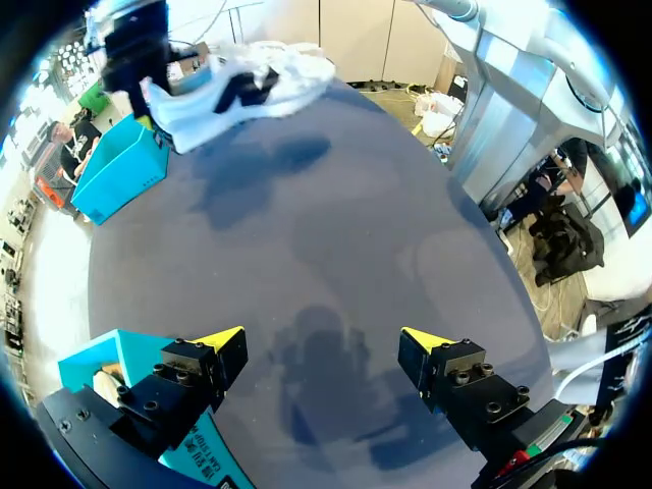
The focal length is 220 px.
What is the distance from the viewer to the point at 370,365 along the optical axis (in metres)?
0.271

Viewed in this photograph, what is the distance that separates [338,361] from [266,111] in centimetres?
36.9

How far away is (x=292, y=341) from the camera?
0.285 metres

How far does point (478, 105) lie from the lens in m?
0.474

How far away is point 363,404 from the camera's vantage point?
0.246 metres

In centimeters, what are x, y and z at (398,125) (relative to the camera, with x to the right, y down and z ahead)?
(20.5, -34.0, 49.7)

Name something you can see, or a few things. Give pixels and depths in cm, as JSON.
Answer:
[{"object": "white sneaker", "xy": [246, 86], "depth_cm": 20.4}]

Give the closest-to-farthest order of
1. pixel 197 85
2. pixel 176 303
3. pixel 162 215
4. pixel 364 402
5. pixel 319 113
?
pixel 197 85, pixel 364 402, pixel 176 303, pixel 162 215, pixel 319 113

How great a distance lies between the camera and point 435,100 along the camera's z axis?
5.408ft

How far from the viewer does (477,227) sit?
14.46 inches

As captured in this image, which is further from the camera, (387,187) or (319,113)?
(319,113)

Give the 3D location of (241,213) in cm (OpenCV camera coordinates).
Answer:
(-15.1, -6.6, 37.3)

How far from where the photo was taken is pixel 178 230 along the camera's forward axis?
35.9 cm

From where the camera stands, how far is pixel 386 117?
51.4 centimetres

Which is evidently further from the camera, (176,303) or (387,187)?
(387,187)

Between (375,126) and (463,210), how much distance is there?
0.306 meters

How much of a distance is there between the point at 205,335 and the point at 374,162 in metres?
0.461

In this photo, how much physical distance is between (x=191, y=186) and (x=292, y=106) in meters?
0.300
